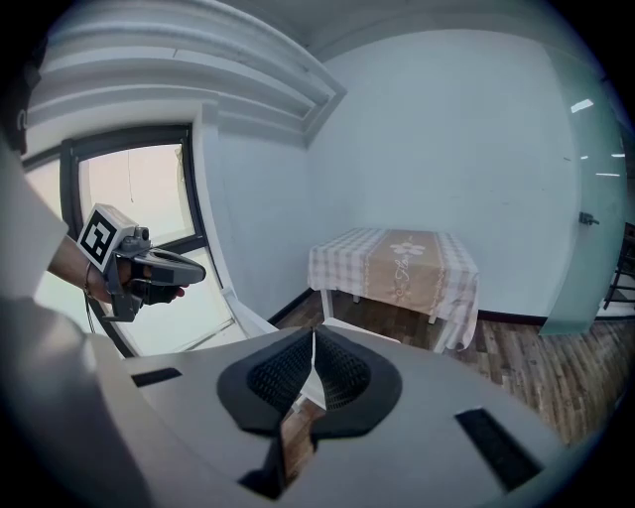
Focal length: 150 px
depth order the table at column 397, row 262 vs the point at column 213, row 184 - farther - the point at column 213, row 184
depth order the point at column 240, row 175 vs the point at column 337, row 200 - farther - the point at column 337, row 200
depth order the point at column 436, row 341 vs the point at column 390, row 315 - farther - the point at column 390, row 315
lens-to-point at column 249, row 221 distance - 39.7 inches
